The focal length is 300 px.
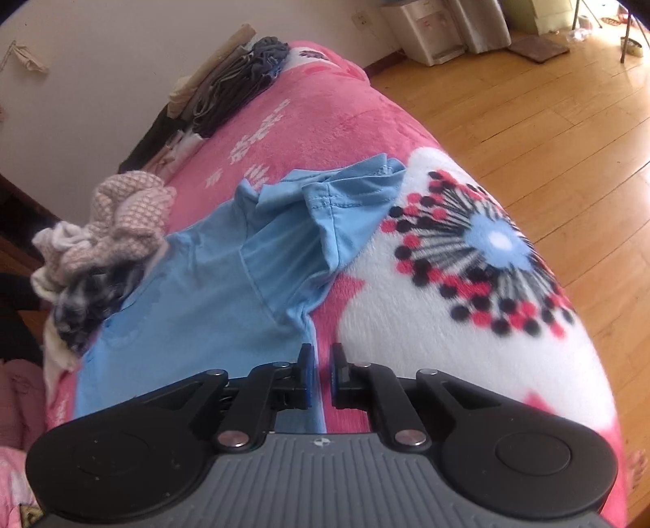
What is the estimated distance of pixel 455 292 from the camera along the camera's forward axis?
153 millimetres

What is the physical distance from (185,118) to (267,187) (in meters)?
0.46

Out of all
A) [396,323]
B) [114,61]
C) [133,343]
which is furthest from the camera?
[114,61]

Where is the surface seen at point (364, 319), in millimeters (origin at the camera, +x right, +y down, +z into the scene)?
(24, 24, 173)

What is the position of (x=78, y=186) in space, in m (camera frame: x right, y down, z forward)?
(-1.495, -0.562, 1.347)

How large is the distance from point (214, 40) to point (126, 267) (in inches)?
50.21

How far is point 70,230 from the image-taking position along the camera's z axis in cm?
38.9

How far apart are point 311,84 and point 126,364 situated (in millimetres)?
468

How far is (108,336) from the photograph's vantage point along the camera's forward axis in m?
0.39

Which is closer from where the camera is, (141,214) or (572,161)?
(141,214)

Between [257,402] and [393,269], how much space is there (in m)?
0.13

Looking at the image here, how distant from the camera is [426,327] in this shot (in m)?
0.15

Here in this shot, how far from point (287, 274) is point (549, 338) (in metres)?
0.17

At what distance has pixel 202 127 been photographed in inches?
21.63

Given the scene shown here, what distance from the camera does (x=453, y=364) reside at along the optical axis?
13.6 cm

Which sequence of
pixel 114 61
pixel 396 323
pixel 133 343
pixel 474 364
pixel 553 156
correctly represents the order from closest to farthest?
pixel 474 364 → pixel 396 323 → pixel 133 343 → pixel 553 156 → pixel 114 61

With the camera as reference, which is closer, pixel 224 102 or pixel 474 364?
pixel 474 364

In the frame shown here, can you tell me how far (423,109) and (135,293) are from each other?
112.3 centimetres

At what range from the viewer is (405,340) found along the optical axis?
15.5 centimetres

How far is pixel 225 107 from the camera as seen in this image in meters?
0.52

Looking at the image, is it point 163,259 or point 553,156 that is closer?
point 163,259

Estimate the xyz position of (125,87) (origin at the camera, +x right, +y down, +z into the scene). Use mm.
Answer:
(-988, -954, 1052)

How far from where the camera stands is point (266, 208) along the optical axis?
0.793 feet
